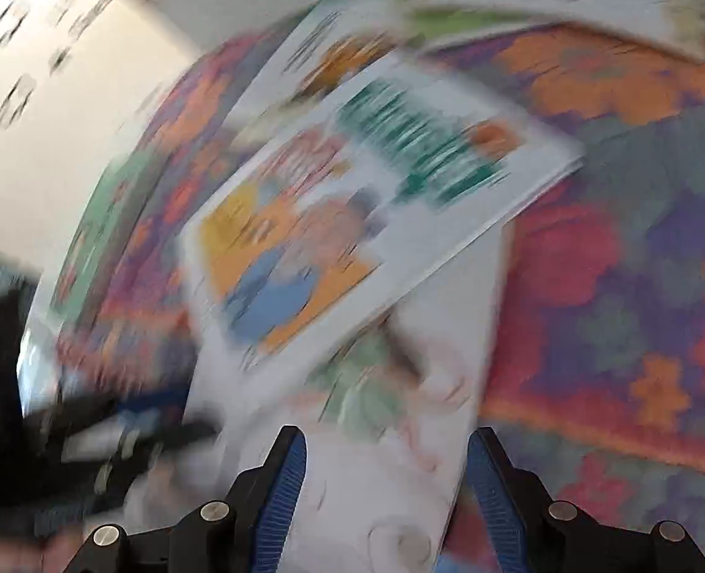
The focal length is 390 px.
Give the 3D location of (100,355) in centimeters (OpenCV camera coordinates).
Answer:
(-25.4, 5.9, 32.1)

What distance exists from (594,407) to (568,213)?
0.088m

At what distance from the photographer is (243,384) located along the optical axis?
21.1cm

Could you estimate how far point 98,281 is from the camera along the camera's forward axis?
35.4 centimetres

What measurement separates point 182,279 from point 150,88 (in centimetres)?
70.5

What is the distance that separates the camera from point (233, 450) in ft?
0.654

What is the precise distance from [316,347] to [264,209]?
0.362 ft

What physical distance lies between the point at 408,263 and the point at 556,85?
0.147 meters

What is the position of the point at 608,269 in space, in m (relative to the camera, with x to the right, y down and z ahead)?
(0.108, -0.011, 0.139)

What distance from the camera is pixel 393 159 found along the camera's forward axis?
8.48 inches

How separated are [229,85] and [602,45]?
379 mm

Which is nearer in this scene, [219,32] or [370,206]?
[370,206]

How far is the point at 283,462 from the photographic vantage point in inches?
3.70

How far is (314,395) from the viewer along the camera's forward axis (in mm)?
186

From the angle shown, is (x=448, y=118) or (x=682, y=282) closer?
(x=682, y=282)

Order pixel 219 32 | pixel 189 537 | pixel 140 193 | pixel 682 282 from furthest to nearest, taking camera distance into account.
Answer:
pixel 219 32 > pixel 140 193 > pixel 682 282 > pixel 189 537

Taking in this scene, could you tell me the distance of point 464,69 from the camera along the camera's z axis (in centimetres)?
22.4

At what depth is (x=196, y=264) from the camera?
0.276 meters

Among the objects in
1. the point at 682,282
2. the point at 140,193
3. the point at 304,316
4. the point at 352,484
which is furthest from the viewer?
the point at 140,193

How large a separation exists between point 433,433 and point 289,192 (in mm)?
174

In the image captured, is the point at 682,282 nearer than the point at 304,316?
Yes

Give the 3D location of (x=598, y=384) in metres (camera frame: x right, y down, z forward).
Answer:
(0.096, 0.036, 0.125)

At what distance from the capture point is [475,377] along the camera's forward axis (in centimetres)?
15.1
